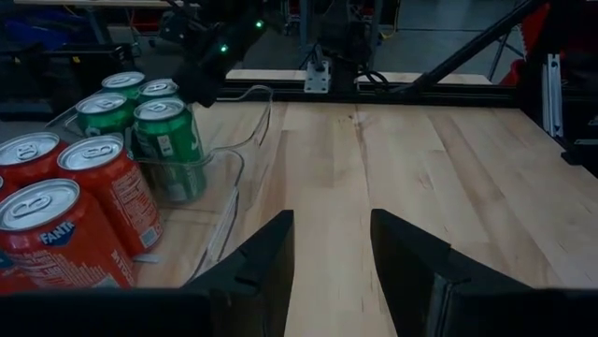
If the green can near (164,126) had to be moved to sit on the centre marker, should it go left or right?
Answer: right
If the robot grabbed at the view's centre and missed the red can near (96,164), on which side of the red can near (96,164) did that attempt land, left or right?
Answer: right
